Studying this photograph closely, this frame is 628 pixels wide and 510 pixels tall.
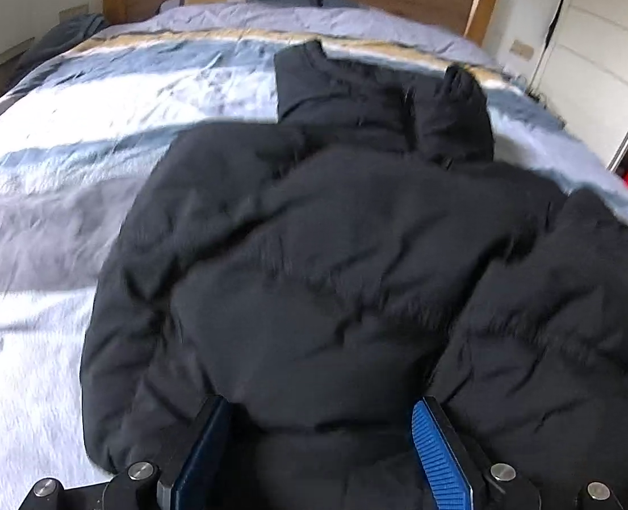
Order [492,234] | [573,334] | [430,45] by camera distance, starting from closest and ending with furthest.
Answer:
[573,334], [492,234], [430,45]

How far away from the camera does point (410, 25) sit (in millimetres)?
1195

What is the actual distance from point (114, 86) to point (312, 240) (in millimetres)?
660

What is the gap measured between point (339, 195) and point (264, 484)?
0.378ft

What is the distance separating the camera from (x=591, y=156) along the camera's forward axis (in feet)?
2.414

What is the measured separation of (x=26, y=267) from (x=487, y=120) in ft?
1.837

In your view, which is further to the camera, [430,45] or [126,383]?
[430,45]

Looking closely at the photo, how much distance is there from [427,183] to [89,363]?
17.1cm

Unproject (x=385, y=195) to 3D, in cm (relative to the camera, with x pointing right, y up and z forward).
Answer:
(3.0, 2.6, 14.6)

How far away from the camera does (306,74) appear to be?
0.386 meters

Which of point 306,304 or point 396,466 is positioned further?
point 306,304

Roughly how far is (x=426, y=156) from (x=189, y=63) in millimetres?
594

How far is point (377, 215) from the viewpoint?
0.140 m

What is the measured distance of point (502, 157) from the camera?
1.640ft

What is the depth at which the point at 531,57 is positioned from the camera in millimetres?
1579

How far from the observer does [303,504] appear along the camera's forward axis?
8.4 centimetres

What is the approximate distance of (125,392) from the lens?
11.0cm

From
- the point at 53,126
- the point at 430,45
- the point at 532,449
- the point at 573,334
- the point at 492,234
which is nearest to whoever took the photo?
the point at 532,449

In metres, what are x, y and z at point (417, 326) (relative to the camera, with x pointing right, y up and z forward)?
(0.036, -0.024, 0.116)

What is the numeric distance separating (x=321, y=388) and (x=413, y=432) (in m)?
0.034

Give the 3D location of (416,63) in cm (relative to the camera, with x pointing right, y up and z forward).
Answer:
(31.6, 62.4, 96.8)

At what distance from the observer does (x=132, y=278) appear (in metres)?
0.145

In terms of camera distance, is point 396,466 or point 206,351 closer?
point 396,466
